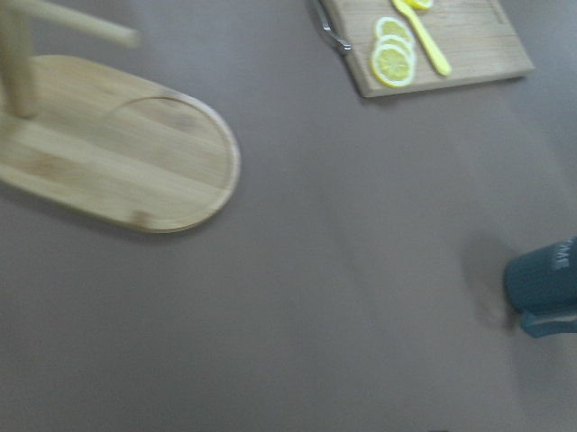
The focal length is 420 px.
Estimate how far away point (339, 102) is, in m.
0.480
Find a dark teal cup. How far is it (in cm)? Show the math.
Position in the image: (542, 276)
Edges: (540, 248), (540, 336)
Span in the image = 336 - 248 = 88 px
Physical span ~ 9.2 cm
Distance from the camera = focal length * physical span / span in the image = 420 * 9.2 / 88 = 43.9 cm
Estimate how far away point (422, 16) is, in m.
0.569
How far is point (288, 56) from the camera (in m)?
0.476
